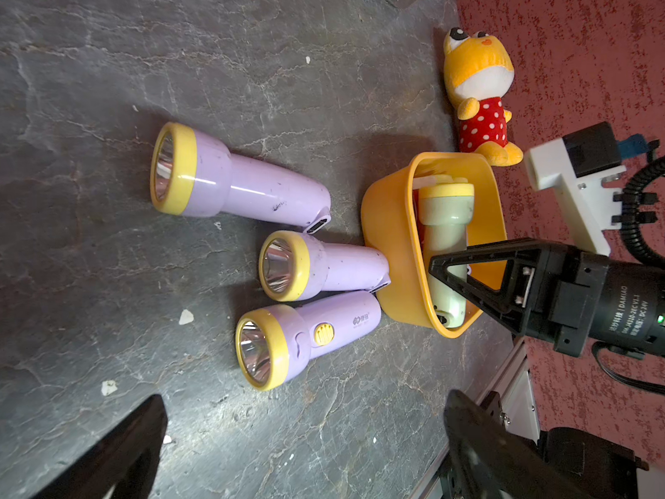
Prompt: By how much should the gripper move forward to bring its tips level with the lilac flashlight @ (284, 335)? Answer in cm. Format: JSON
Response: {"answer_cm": 6.3}

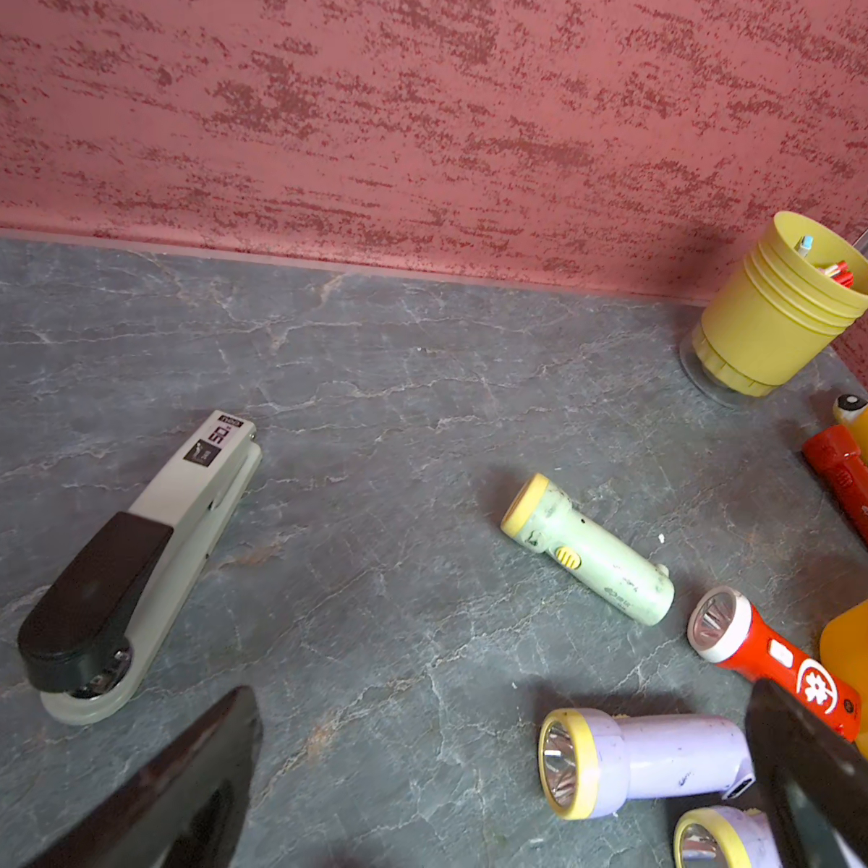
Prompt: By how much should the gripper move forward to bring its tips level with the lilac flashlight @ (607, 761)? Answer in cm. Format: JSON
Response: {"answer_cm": 8.3}

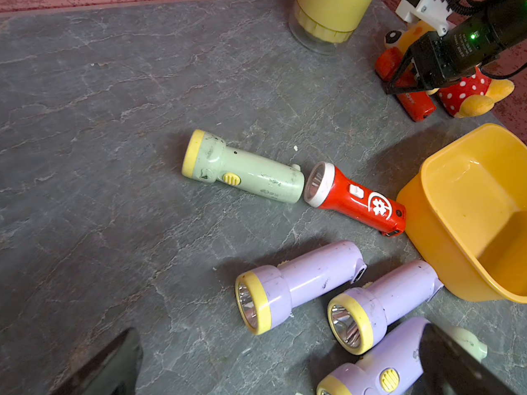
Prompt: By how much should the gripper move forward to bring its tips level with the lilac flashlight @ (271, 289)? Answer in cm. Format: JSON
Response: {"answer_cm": 9.5}

